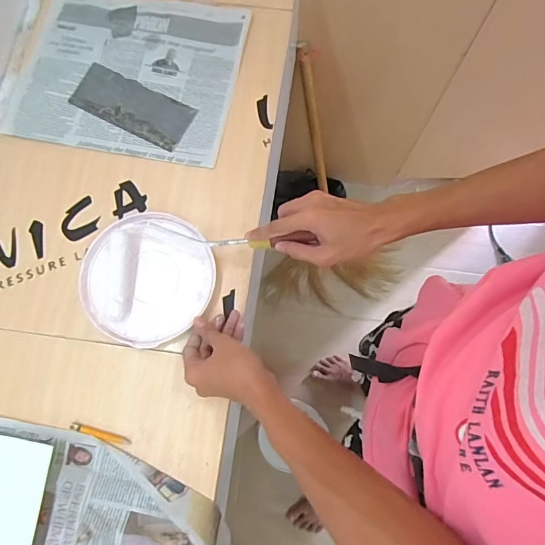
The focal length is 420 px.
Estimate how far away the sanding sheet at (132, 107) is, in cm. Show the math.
Opposite edges: (80, 80), (186, 132)
Physical size across the line of sight ≈ 17.4 cm
Size in pixels = √((186 − 80)² + (132 − 80)²) = 118 px
Depth = focal length × physical size ÷ size in pixels = 420 × 17.4 ÷ 118 = 61.9 cm
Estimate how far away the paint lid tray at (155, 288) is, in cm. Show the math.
Opposite edges: (78, 282), (216, 282)
Physical size across the line of sight ≈ 17.8 cm
Size in pixels = 216 − 78 = 138 px
Depth = focal length × physical size ÷ size in pixels = 420 × 17.8 ÷ 138 = 54.2 cm
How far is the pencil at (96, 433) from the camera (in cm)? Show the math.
Opposite edges: (70, 424), (130, 443)
Physical size across the line of sight ≈ 7.6 cm
Size in pixels = √((130 − 70)² + (443 − 424)²) = 63 px
Depth = focal length × physical size ÷ size in pixels = 420 × 7.6 ÷ 63 = 50.7 cm
